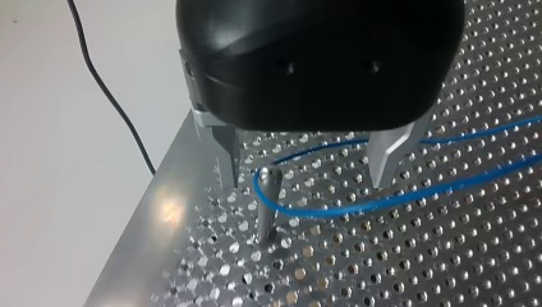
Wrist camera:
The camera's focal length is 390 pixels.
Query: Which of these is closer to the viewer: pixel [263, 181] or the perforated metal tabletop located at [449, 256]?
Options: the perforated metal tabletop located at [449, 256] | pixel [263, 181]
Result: pixel [263, 181]
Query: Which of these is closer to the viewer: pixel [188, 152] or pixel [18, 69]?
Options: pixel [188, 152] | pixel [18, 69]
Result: pixel [188, 152]
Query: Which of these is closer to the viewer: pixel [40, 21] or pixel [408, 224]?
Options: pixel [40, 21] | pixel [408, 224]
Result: pixel [408, 224]
